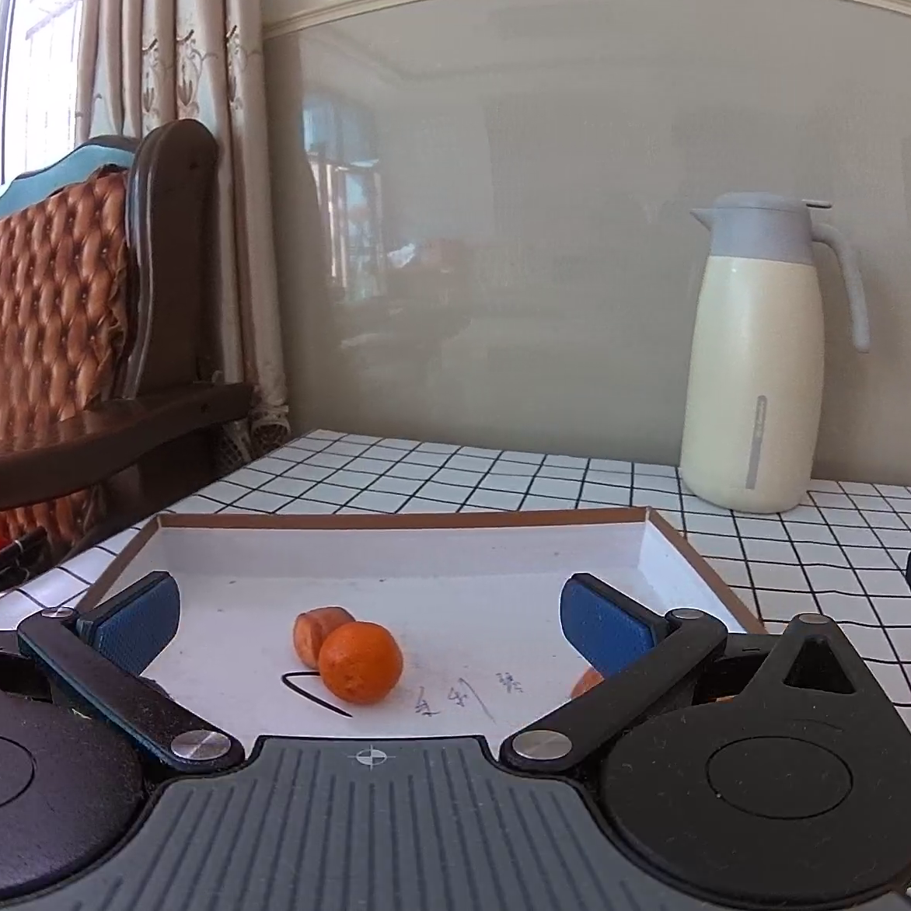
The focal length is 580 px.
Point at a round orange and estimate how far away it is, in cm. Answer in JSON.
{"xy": [361, 660], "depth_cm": 24.8}
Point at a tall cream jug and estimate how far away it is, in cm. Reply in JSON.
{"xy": [759, 340], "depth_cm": 39.2}
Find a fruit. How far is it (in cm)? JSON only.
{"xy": [314, 625], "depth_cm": 27.8}
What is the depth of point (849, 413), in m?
0.467
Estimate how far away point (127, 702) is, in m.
0.067
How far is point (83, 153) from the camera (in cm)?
69.0
